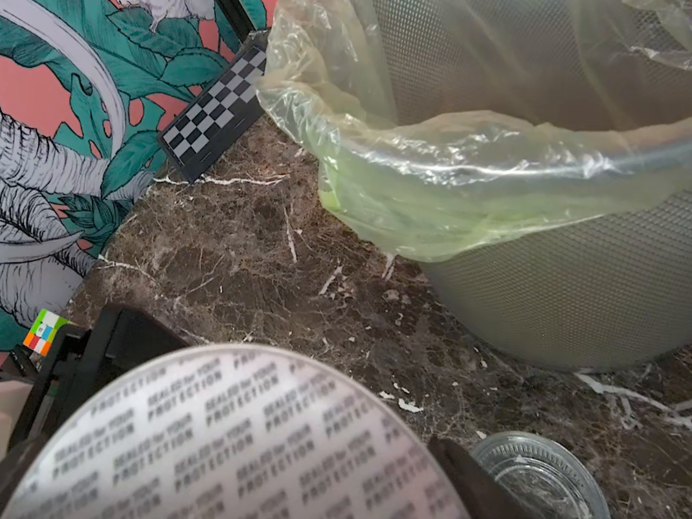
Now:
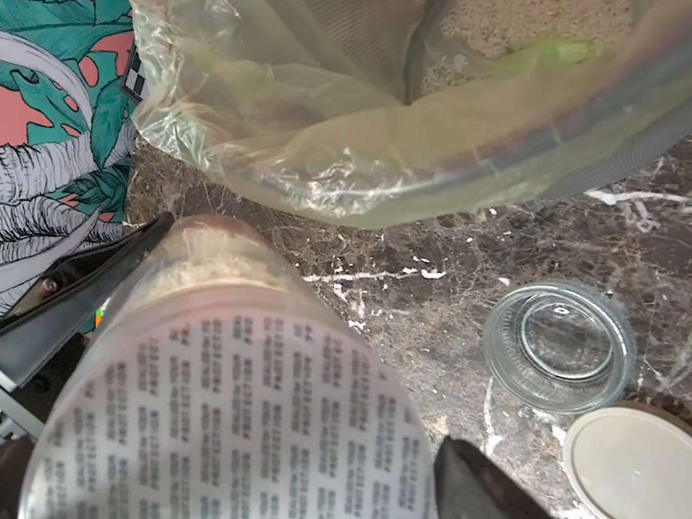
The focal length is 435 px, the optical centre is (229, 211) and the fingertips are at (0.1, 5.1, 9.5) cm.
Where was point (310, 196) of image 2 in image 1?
[424, 168]
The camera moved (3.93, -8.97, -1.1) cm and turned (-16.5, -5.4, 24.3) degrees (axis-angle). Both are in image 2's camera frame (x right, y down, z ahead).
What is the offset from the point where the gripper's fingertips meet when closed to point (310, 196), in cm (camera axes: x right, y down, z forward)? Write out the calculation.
In image 1: (424, 168)
Lens distortion: small
Without the rotation = (424, 168) rotated by (16.5, 5.4, -24.3) degrees = (429, -70)
Parallax in y = -70 - 196 = -266 px
Pixels from centre = -70 - 211 = -281 px
Depth = (focal length × move down - pixels from centre × move ahead) / parallax = (435 × (-8.97) - (-281) × (-1.1)) / (-266) = (-3901.95 - 309.1) / (-266) = -4211.05 / (-266) = 15.8 cm
Right of the camera = (x - centre x) × depth / focal length = (310 - 229) × 15.8 / 435 = 2.9 cm
Down from the camera = (y - centre y) × depth / focal length = (196 - 211) × 15.8 / 435 = -0.5 cm
Offset = (right, down, depth) - fingertips = (2.9, -0.5, 15.8) - (0.1, 5.1, 9.5) = (2.8, -5.6, 6.3) cm
If I closed now, would that point be between the fingertips? no
